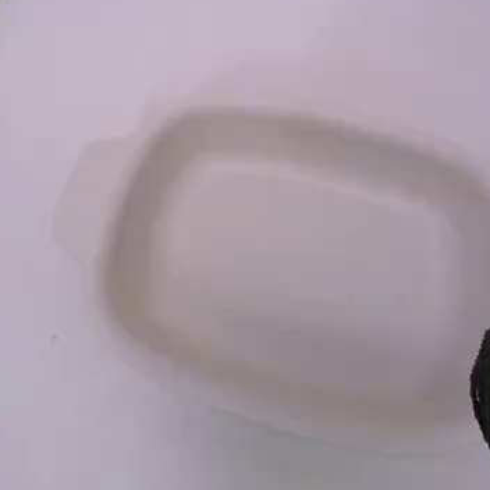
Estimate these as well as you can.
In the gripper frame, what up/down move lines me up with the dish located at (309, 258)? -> down 0.095 meters
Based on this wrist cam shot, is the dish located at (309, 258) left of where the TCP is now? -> no
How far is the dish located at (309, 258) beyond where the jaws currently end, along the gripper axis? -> approx. 0.166 meters
